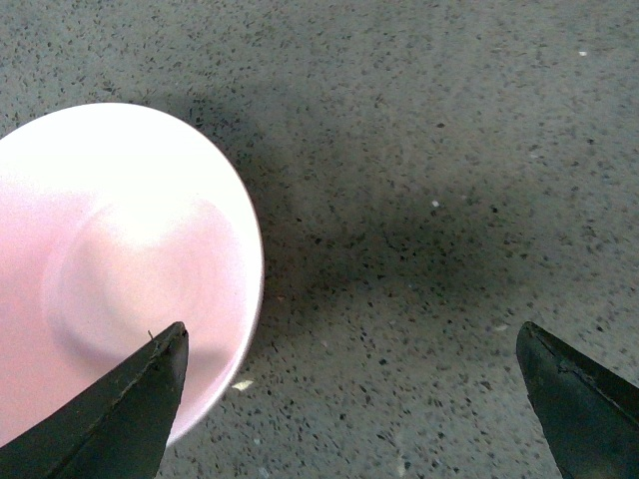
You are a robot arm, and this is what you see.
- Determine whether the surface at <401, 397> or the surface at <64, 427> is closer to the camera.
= surface at <64, 427>
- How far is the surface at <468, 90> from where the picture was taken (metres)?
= 0.169
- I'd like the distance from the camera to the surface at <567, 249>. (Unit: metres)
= 0.154
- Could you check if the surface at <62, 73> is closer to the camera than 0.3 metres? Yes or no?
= Yes
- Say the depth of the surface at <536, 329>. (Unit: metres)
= 0.094
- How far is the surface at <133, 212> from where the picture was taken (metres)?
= 0.168
